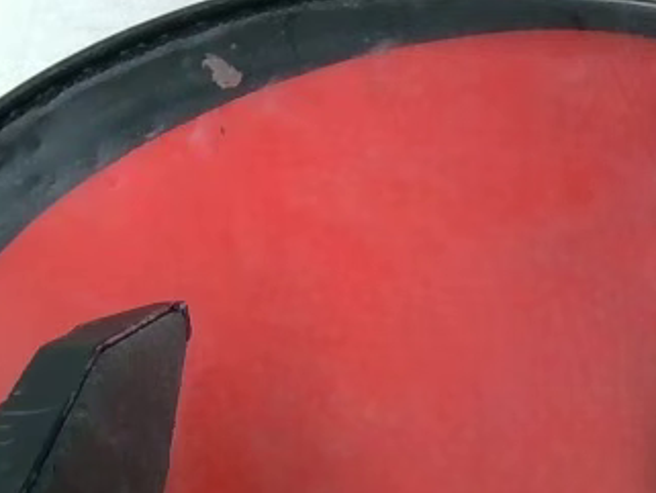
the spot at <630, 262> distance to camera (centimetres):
11.2
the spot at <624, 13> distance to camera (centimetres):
12.6
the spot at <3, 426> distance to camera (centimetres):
7.2
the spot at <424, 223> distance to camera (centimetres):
11.9
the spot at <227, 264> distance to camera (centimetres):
12.1
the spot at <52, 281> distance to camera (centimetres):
12.4
